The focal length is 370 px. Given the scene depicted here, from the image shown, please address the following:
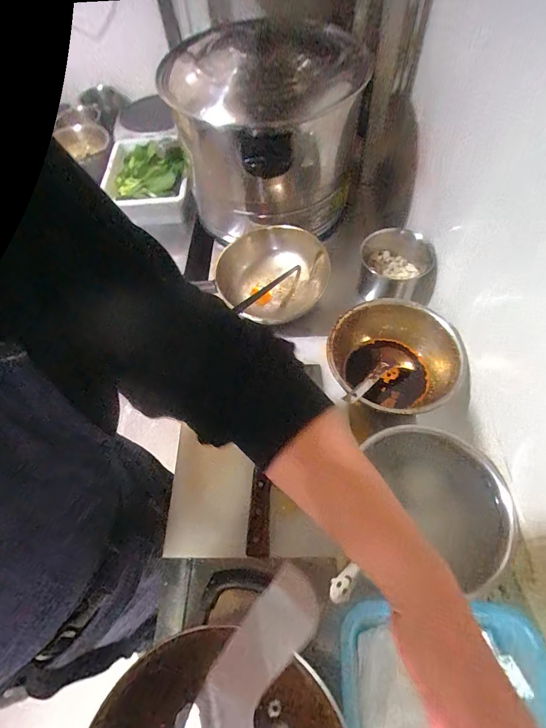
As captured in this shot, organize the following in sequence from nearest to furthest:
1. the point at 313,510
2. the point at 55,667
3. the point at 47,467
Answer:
the point at 47,467
the point at 313,510
the point at 55,667

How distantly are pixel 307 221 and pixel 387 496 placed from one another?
2.260 feet

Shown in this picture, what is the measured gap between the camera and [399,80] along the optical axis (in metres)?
0.67

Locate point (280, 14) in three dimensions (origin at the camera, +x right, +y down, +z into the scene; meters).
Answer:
(0.015, -0.693, 0.735)

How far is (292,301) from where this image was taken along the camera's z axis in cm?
79.2

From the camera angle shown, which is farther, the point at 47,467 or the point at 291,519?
the point at 291,519

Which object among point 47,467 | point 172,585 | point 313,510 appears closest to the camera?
point 47,467

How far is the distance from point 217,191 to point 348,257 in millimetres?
406

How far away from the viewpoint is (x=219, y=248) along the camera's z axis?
0.89m

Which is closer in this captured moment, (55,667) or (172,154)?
(55,667)

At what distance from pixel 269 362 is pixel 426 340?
40.6 centimetres

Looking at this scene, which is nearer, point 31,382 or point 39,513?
point 31,382

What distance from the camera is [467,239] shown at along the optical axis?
2.314ft

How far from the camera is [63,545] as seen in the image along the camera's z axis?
0.32m

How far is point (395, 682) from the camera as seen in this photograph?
1.468 feet

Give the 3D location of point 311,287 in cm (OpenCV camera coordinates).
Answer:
(7.9, -15.9, 76.5)

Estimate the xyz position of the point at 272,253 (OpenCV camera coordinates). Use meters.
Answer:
(-0.002, -0.235, 0.789)

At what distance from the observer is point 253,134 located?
65.1 centimetres

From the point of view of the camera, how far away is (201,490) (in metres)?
0.57

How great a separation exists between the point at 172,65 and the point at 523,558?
0.99 m

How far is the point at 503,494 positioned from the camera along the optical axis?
45.0 cm

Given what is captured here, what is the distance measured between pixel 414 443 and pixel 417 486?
3.34 inches

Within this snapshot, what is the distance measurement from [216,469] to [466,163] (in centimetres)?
74.4
